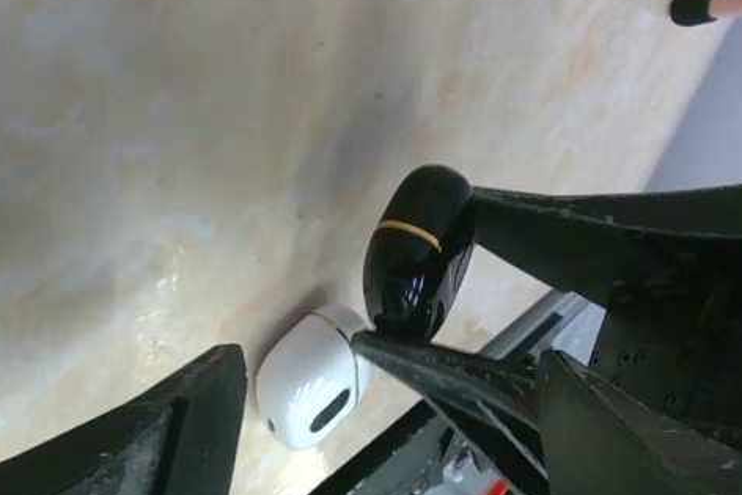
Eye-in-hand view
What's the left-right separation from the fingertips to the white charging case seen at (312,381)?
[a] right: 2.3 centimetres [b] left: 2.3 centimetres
b
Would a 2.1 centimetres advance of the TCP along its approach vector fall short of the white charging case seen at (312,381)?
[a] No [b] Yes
b
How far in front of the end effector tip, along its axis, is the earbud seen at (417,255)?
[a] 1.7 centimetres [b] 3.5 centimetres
b
